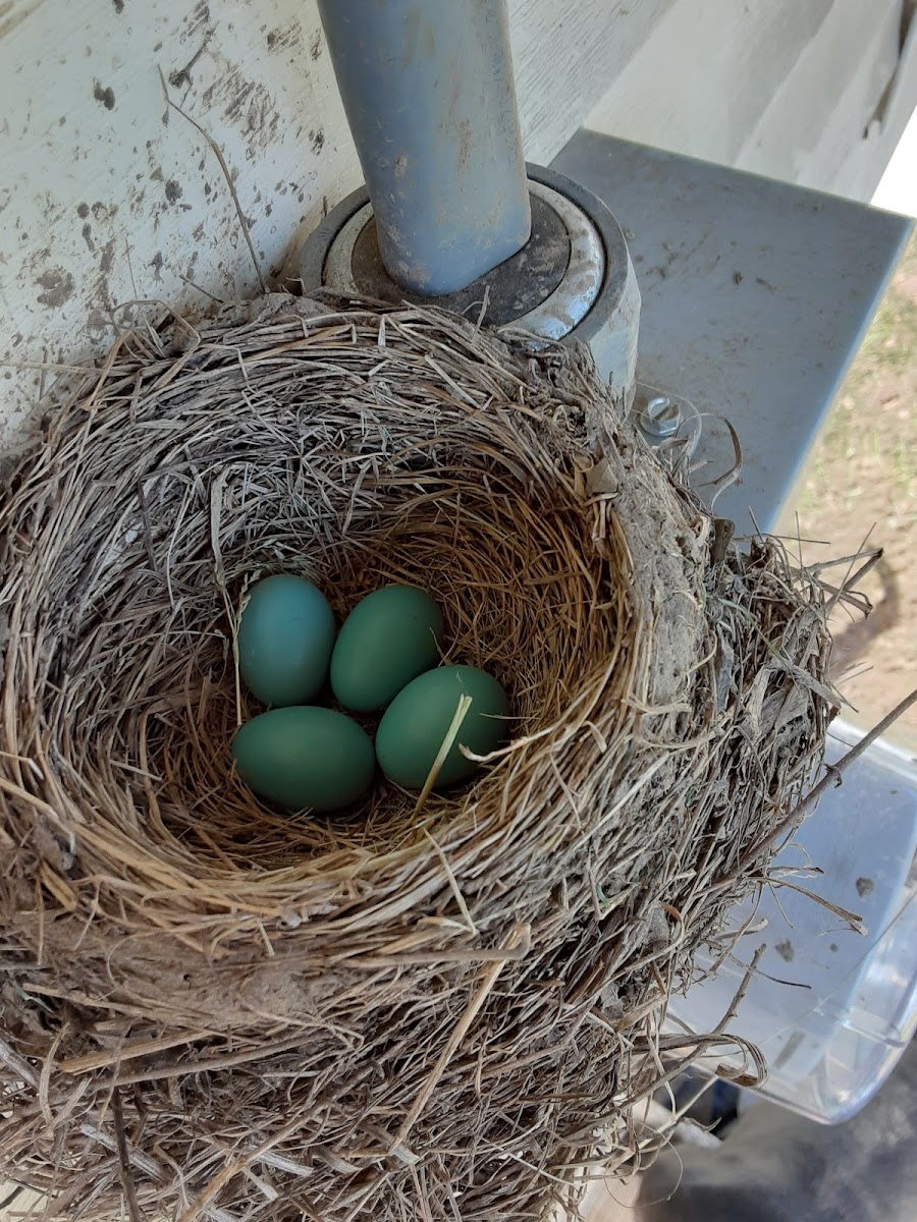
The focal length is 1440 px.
A grasp on the teal egg at pixel x=305, y=758 requires a jaw opening of about 0.020 m.
The teal egg at pixel x=305, y=758 sits 0.278 m from the camera.
